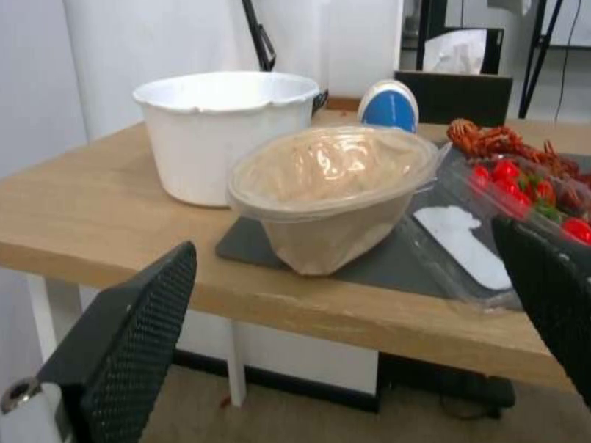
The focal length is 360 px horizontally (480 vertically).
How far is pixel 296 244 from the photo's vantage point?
0.904 feet

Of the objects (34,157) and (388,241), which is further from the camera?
(34,157)

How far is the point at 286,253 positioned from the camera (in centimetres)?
28.8

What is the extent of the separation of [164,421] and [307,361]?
463 mm

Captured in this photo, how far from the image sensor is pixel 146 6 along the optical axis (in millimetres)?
931

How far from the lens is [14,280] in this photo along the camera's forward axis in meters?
0.982

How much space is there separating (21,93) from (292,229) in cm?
93.6

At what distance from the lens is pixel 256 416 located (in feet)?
3.758

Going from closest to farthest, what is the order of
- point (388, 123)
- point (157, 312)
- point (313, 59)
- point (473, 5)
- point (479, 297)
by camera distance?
point (157, 312) → point (479, 297) → point (388, 123) → point (313, 59) → point (473, 5)

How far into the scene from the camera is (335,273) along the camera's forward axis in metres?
0.305

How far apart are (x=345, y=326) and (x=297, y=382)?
994mm

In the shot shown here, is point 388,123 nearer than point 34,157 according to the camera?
Yes

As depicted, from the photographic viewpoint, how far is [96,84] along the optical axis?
1.047 m

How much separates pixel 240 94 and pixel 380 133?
25.4 cm

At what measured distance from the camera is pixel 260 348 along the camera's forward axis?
1210mm

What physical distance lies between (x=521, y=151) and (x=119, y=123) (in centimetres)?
102.8

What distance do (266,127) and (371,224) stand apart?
0.147 m

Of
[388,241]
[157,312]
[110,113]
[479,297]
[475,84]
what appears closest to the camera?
[157,312]

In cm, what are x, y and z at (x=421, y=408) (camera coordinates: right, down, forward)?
(41.4, 45.8, 116.1)

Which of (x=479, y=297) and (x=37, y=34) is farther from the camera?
(x=37, y=34)

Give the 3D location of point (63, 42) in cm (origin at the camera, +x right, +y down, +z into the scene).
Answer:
(-62.0, -36.1, 96.7)

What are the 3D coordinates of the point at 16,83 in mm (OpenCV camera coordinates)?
(-666, -247, 869)

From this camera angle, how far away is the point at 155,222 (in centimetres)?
39.0
